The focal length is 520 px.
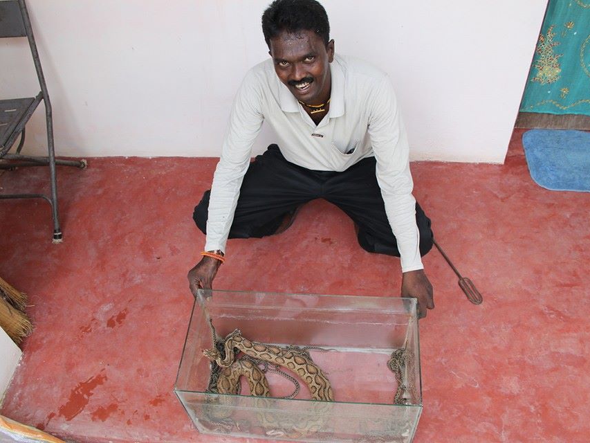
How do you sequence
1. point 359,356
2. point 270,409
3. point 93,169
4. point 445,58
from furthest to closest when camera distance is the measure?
point 93,169 → point 445,58 → point 359,356 → point 270,409

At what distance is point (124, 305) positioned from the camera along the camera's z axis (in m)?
2.41

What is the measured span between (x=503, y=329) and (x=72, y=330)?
1.87 m

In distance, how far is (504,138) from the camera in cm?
279

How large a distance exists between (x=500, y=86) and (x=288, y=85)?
1.33 meters

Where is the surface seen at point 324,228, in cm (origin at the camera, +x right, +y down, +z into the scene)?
(15, 3, 266)

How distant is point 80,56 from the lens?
2718mm

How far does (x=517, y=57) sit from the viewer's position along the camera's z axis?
2474 millimetres

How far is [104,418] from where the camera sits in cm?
204

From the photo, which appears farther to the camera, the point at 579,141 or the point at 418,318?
the point at 579,141

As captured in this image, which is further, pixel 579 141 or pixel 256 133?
pixel 579 141

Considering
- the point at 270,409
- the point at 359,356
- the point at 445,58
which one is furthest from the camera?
the point at 445,58

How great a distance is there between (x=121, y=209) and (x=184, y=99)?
69 cm

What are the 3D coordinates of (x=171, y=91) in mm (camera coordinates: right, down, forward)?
(-661, -700, 2811)

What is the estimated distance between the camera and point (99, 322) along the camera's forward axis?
236 cm

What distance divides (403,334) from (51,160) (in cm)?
193

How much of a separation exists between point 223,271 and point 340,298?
28.2 inches

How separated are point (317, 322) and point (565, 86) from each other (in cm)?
187

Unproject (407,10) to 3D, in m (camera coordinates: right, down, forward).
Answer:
(0.51, -0.96, 2.37)

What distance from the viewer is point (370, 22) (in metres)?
2.42

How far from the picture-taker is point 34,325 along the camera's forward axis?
236 centimetres

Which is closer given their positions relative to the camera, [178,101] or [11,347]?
[11,347]

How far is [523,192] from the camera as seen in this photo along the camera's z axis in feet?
8.99
